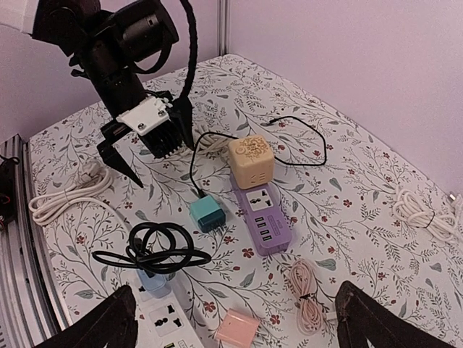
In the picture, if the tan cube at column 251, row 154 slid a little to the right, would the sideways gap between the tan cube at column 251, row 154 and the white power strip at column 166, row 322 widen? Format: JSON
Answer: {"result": "yes"}
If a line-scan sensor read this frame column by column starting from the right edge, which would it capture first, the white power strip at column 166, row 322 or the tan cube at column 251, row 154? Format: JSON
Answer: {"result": "the tan cube"}
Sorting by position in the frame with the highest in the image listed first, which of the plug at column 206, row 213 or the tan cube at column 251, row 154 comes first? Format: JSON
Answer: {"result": "the tan cube"}
